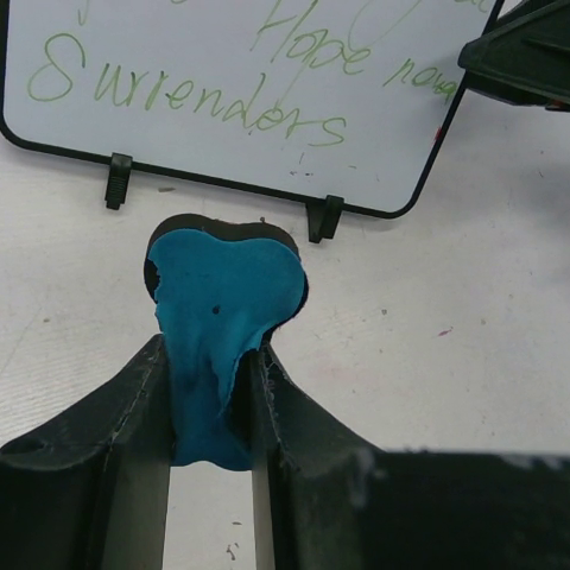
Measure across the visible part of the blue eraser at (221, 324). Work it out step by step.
True size ≈ 5.9 cm
Endpoints: (211, 463), (230, 223)
Size in pixels = √((230 − 211)² + (463 − 223)²) = 241 px
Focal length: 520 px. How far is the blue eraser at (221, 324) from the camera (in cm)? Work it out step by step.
Depth = focal length × true size ÷ size in pixels = 520 × 5.9 ÷ 241 = 12.7 cm
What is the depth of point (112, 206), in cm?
34.1
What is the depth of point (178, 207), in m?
0.363
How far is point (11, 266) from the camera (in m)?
0.312
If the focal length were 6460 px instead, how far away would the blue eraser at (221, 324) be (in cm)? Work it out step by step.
Depth = focal length × true size ÷ size in pixels = 6460 × 5.9 ÷ 241 = 158.1 cm
